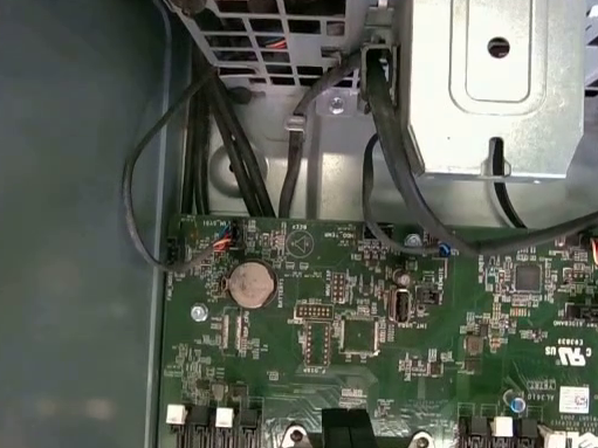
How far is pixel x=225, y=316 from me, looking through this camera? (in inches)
8.3 inches
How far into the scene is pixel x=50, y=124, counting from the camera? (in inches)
5.1 inches
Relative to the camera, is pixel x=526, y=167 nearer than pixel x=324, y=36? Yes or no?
yes
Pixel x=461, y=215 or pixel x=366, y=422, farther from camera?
pixel x=461, y=215
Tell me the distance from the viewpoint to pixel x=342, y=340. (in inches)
8.1 inches
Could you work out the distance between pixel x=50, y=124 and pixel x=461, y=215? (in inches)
6.8 inches
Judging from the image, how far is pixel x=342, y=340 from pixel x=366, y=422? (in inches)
2.7 inches
